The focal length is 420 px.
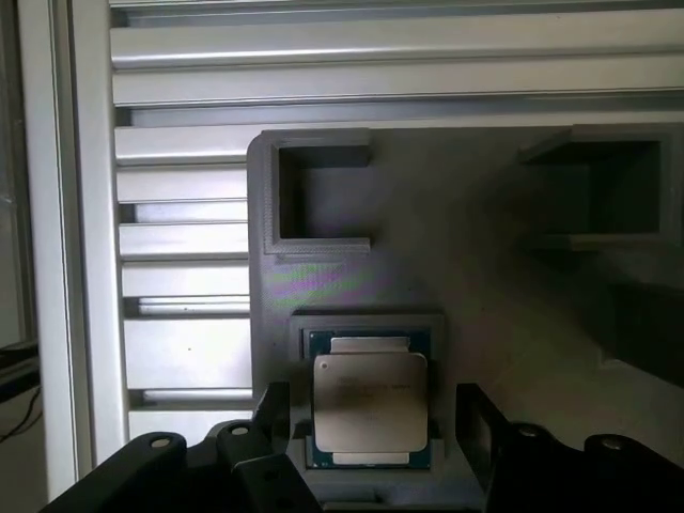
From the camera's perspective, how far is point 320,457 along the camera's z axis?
15.7cm

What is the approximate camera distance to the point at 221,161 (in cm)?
17.2

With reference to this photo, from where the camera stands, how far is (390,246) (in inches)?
6.47

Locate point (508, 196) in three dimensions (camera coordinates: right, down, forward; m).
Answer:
(0.064, -0.025, 0.162)

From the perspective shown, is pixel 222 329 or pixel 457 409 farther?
pixel 222 329

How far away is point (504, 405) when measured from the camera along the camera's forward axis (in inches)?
6.58

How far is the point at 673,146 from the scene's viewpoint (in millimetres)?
123

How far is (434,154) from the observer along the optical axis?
0.531ft

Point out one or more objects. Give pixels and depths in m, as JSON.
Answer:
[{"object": "grey plastic fixture block", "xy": [512, 321], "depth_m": 0.165}, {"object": "cpu", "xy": [371, 398], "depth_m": 0.152}]

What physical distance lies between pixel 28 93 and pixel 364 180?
0.462 ft

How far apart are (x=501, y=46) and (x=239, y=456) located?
170mm

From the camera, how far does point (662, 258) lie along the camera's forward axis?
16.1 centimetres

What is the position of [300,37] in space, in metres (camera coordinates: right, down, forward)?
(-0.016, -0.089, 0.166)

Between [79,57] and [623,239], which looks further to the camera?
[79,57]

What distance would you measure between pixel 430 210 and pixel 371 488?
11.4 centimetres

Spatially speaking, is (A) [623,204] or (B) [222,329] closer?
(A) [623,204]

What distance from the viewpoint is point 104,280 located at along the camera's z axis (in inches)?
6.88

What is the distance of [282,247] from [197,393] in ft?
0.30
